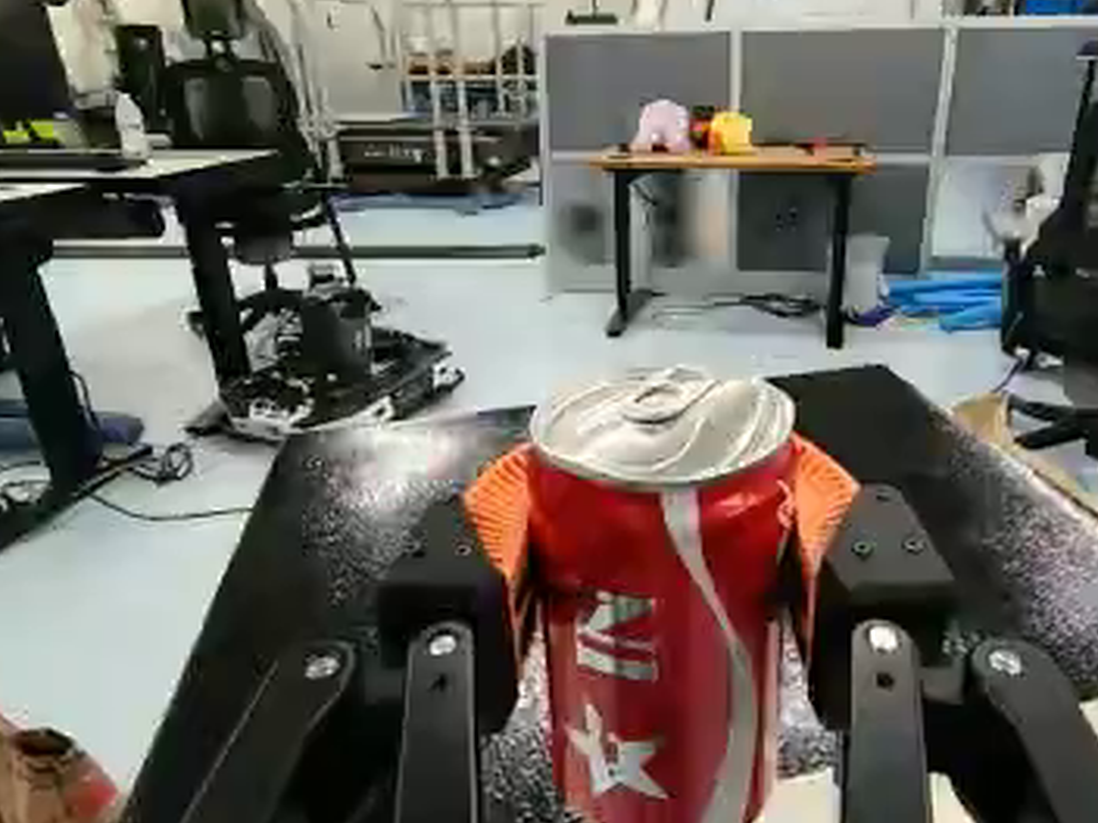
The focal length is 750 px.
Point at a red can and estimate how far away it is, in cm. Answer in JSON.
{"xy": [631, 649], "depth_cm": 15.3}
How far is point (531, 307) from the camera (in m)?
3.419
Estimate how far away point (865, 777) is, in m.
0.104
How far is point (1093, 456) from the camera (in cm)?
193.2
